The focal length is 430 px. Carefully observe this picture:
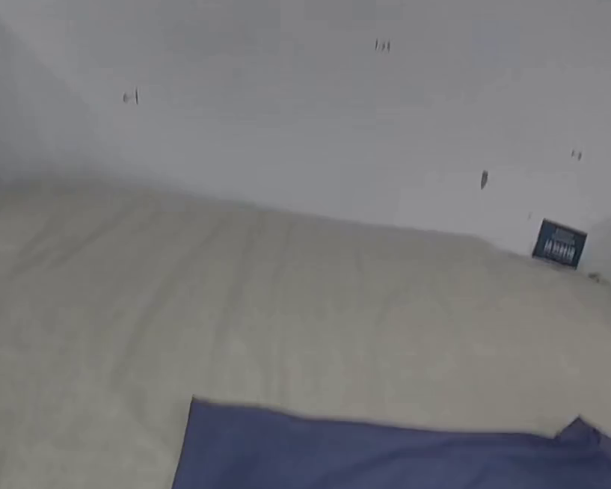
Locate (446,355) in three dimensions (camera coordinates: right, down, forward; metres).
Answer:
(0.202, 0.147, 0.569)

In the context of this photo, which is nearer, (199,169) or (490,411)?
(490,411)

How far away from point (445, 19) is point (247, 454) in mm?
1109

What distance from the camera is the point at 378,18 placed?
1011 millimetres

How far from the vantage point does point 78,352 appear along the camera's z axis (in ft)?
1.44

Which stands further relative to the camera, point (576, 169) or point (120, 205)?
point (576, 169)

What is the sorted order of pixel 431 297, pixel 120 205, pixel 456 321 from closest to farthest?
pixel 456 321
pixel 431 297
pixel 120 205

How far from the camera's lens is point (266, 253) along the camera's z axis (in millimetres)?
797

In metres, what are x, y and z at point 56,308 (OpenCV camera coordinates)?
(-0.343, 0.075, 0.513)

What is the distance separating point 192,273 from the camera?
66.7 cm

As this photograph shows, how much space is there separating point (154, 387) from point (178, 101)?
0.89 m

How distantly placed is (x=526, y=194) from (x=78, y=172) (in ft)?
4.27

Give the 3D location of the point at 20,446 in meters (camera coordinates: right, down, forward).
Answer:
(-0.264, 0.177, 0.297)

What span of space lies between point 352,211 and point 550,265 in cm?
60.6

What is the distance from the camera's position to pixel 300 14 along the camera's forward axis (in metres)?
1.01

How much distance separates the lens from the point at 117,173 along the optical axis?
1159mm

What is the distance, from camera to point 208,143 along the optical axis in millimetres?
1132

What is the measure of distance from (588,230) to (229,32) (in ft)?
3.81

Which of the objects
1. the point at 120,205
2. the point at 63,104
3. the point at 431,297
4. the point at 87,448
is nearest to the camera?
the point at 87,448

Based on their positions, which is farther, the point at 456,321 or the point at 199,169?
the point at 199,169

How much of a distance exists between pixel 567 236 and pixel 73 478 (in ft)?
4.51

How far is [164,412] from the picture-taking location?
380 mm

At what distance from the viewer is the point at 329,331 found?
57.2 cm
